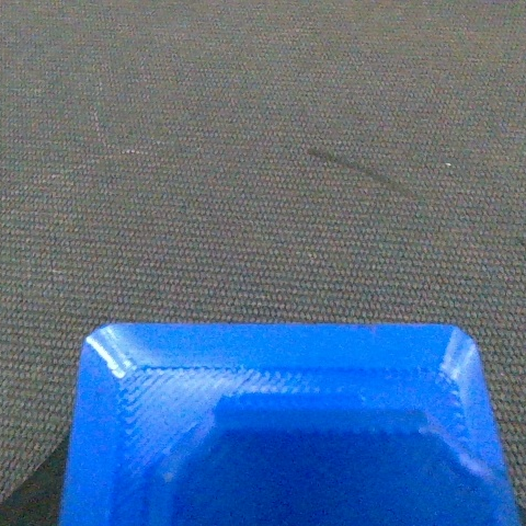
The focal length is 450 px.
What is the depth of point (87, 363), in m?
0.071
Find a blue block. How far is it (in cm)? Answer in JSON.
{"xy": [207, 424], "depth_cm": 5.5}
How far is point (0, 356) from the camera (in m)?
0.123
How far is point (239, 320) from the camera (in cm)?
11.7
